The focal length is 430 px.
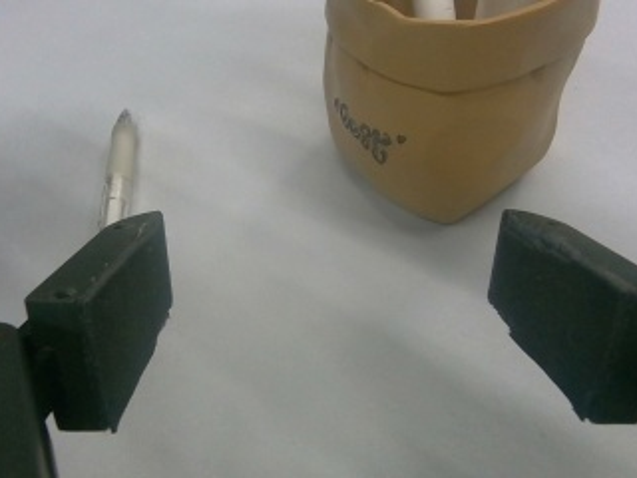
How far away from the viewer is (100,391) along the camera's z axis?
0.217 ft

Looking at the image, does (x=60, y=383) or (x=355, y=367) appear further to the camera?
(x=355, y=367)

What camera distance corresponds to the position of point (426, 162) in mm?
135

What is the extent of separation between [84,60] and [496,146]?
0.265m

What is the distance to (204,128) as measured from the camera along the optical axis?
21.4 centimetres

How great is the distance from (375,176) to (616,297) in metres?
0.095

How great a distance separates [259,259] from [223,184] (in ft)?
0.150

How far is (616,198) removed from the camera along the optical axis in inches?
6.18

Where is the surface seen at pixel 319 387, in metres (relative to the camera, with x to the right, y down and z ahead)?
(0.000, 0.045, 0.132)

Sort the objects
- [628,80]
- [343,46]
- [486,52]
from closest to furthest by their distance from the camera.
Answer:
1. [486,52]
2. [343,46]
3. [628,80]

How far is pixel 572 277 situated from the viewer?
7.7 centimetres

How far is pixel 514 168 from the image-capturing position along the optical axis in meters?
0.146

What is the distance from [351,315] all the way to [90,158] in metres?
0.158

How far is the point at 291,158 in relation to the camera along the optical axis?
7.58 inches

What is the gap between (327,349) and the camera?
139 millimetres

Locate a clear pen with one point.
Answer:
(118,180)

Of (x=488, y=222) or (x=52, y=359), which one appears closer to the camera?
(x=52, y=359)

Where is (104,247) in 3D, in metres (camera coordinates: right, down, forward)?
(-0.040, 0.002, 0.078)
